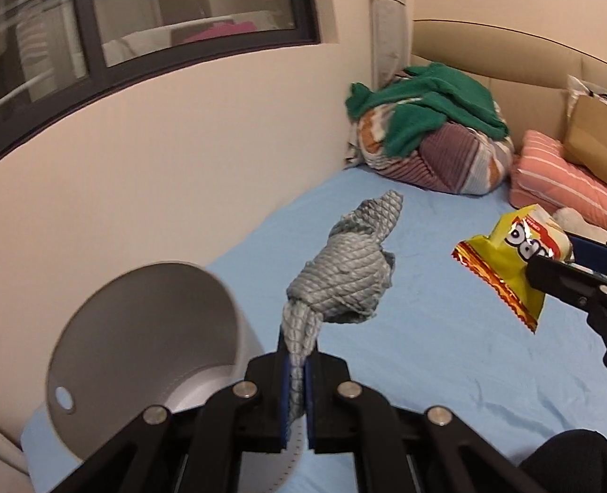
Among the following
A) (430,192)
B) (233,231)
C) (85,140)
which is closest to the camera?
(85,140)

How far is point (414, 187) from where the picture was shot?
917mm

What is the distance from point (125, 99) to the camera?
467 millimetres

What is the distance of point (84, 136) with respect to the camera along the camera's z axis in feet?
1.399

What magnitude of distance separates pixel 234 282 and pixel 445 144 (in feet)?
2.422

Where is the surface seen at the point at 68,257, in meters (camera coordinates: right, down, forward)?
(-0.494, 0.015, 0.461)

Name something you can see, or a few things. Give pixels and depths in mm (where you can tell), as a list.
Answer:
- bed [437,357]: 448 mm
- grey round bin [145,361]: 347 mm
- pink striped pillow [578,182]
- knotted grey cloth [345,277]: 112 mm

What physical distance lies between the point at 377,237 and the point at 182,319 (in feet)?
0.999

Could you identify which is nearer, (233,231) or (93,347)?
(93,347)

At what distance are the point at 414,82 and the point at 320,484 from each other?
1.177 m

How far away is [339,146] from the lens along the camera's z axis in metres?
1.044

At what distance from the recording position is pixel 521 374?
0.376 meters

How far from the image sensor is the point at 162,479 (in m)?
0.046

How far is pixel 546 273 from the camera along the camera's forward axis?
0.110m

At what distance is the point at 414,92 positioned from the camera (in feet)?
2.894

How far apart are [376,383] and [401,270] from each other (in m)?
0.283

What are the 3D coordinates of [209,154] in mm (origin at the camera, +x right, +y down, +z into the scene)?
(-233, -231, 670)

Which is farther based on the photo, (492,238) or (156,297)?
(156,297)
